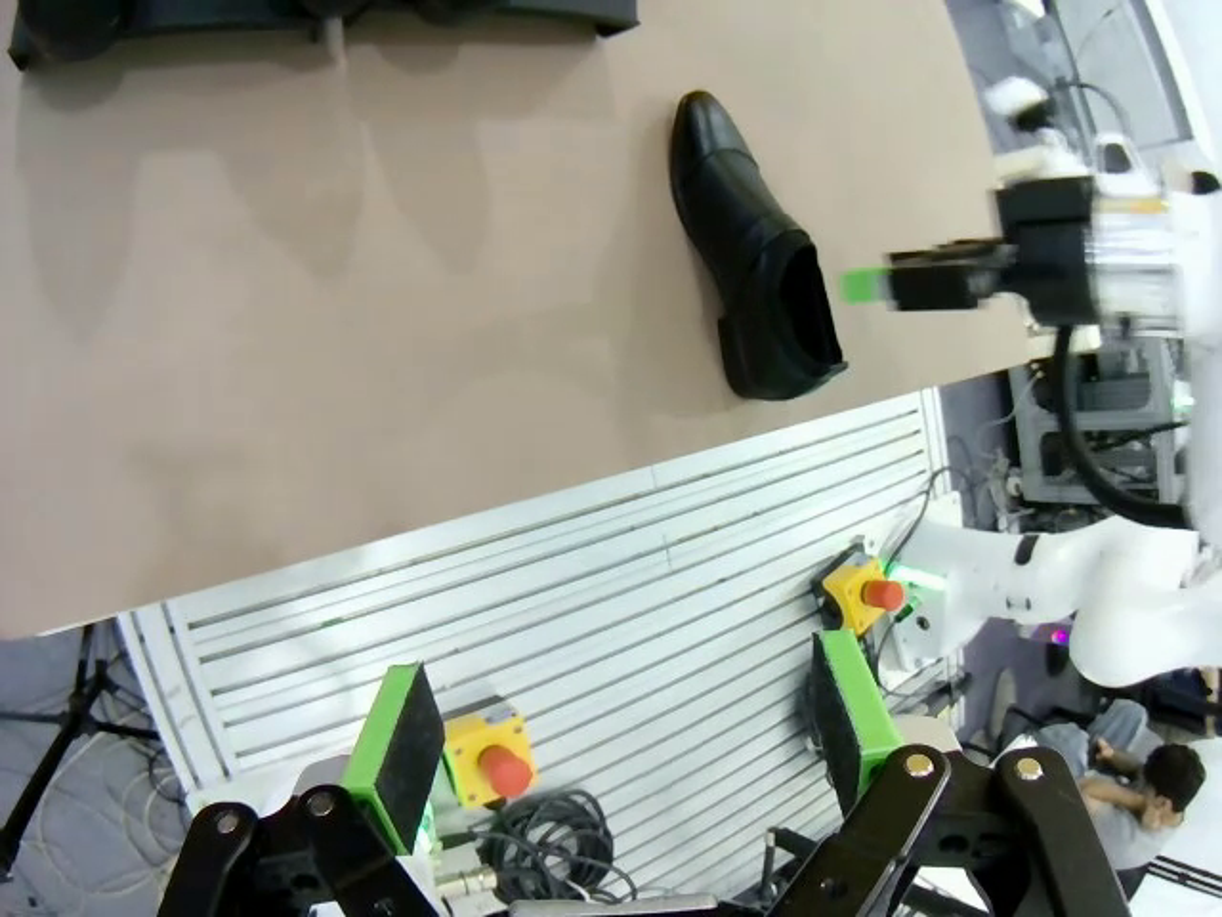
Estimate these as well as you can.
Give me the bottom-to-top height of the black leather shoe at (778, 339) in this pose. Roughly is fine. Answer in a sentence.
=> It stands 9cm high.
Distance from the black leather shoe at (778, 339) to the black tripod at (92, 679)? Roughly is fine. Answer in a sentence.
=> I get 107cm.
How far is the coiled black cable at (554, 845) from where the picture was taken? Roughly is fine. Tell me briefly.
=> Estimated at 64cm.
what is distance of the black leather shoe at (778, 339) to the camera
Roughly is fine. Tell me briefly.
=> About 52cm from the camera.
